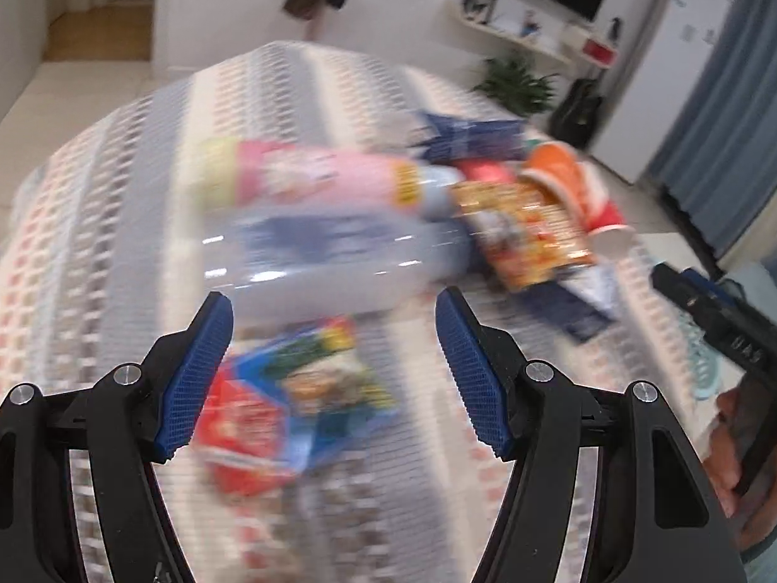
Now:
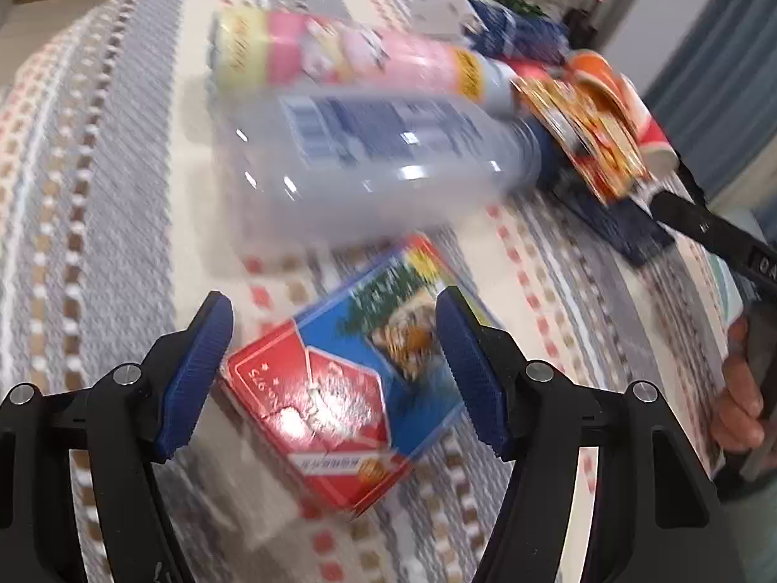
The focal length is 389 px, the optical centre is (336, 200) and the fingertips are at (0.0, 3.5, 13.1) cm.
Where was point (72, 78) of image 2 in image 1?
[96, 175]
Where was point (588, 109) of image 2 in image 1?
[530, 203]
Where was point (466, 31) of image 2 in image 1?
[417, 142]
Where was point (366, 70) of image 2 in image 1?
[315, 190]
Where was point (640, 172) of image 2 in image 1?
[580, 258]
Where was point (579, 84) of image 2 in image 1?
[524, 180]
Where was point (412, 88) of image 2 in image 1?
[352, 202]
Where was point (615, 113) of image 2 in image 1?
[560, 204]
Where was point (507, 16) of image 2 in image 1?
[460, 124]
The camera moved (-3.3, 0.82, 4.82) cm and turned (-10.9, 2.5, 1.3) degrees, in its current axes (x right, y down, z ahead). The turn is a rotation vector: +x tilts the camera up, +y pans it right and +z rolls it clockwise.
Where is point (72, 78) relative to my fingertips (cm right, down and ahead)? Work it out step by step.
Match in image 1: (96, 175)
Lens distortion: too large to triangulate
Estimated depth ≈ 15.5 cm
Right of the camera ≈ -13.2 cm
Down from the camera ≈ -6.1 cm
From the fingertips = (right, down, depth) - fingertips = (-13.2, -6.1, 15.5) - (0.0, 3.5, 13.1) = (-13.2, -9.6, 2.4) cm
Would closing now pinch that exact spot? no
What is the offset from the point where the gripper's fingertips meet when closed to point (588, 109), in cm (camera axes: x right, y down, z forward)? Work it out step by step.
Match in image 1: (530, 203)
Lens distortion: too large to triangulate
Estimated depth ≈ 20.2 cm
Right of the camera ≈ 15.9 cm
Down from the camera ≈ -5.7 cm
From the fingertips = (right, down, depth) - fingertips = (15.9, -5.7, 20.2) - (0.0, 3.5, 13.1) = (15.9, -9.2, 7.1) cm
Would closing now pinch that exact spot? no
